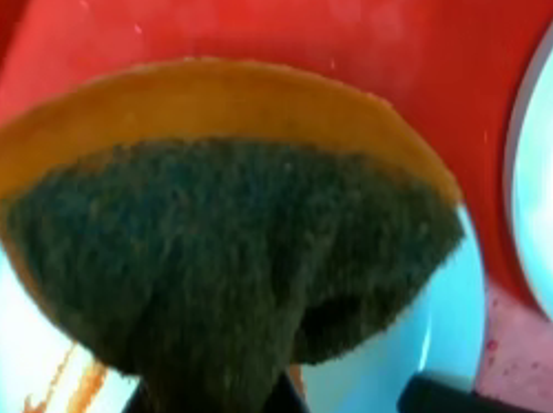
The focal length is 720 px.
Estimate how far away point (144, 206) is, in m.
0.076
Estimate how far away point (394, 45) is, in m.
0.248
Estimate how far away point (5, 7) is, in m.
0.210
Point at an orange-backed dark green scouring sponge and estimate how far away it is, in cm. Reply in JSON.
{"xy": [222, 199], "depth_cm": 7.6}
